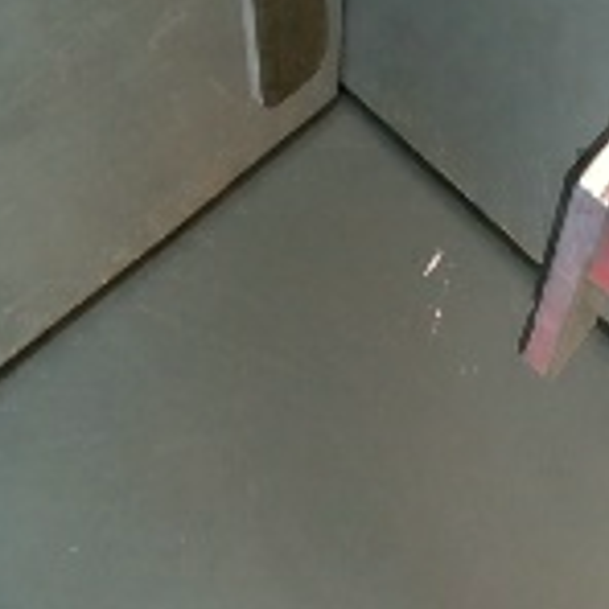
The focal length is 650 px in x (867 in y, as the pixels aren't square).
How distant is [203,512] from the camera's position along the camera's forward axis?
1.018 feet

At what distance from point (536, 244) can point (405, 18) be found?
14.1 cm

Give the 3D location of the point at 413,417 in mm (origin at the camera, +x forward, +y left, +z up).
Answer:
(326, -56, -43)

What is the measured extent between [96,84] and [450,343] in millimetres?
220

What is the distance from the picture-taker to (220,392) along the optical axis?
340mm

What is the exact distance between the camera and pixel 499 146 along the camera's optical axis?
0.377 m

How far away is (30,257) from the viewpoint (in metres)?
0.353

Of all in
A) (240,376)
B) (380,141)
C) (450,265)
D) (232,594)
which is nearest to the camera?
(232,594)

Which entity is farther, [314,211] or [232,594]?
[314,211]

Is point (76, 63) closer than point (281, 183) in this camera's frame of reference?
Yes

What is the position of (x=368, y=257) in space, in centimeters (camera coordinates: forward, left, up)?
(37.7, -3.8, 2.1)

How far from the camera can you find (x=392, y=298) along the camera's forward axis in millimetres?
362

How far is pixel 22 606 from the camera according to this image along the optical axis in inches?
11.65

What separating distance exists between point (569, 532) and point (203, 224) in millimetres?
242

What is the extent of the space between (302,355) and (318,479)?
5.6 centimetres

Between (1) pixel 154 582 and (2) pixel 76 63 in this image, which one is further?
(2) pixel 76 63

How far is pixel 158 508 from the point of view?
0.313 m

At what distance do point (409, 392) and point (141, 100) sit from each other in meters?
0.193

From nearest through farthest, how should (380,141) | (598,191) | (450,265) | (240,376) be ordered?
(598,191) → (240,376) → (450,265) → (380,141)

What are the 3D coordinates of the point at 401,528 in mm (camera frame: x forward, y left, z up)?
(299, -46, -79)

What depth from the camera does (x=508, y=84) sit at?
14.70 inches

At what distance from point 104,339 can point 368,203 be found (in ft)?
0.535

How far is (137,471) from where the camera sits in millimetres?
323
